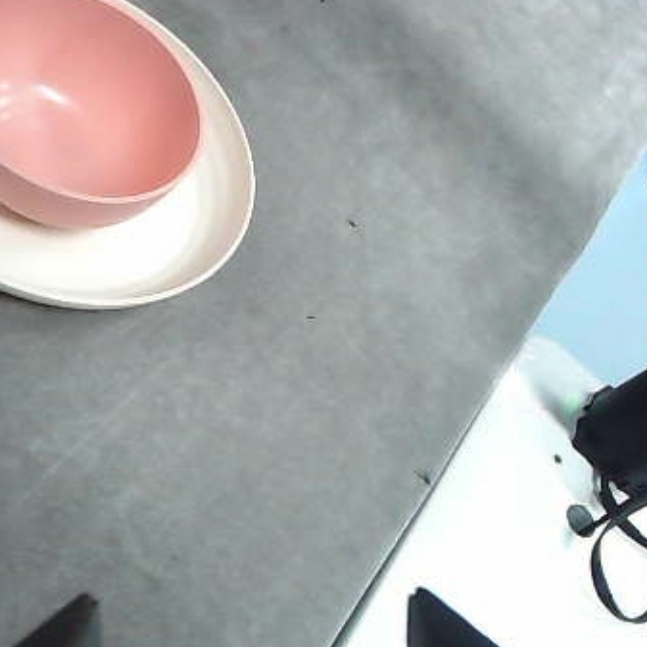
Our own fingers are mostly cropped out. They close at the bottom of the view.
Distance from the claw tips to the white plate located at [150, 258] is estimated at 34 centimeters.
The lateral correction needed for the bowl located at [73, 104] is to the left.
The forward distance from the fingertips along the approach axis to the bowl located at [73, 104] is 37 centimeters.
In my own camera frame, to point at the bowl located at [73, 104] I have to go up.
